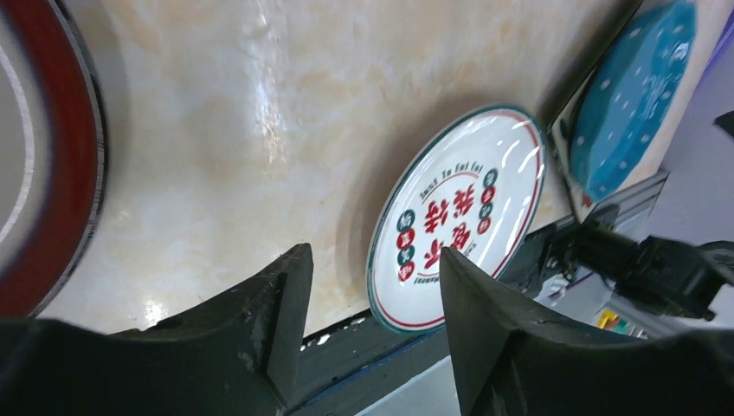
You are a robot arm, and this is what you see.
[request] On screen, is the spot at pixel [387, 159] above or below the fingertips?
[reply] The spot at pixel [387, 159] appears above the fingertips in the 2D image.
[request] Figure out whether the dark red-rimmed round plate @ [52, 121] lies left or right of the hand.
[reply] Left for the dark red-rimmed round plate @ [52, 121].
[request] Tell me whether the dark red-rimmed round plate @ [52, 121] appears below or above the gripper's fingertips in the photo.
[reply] The dark red-rimmed round plate @ [52, 121] appears above the gripper's fingertips in the photo.
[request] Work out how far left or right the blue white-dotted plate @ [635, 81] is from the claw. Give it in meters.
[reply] I'd say 0.262m to the right.
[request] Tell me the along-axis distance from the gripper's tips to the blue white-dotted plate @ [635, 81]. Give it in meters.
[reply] Approximately 0.253m.
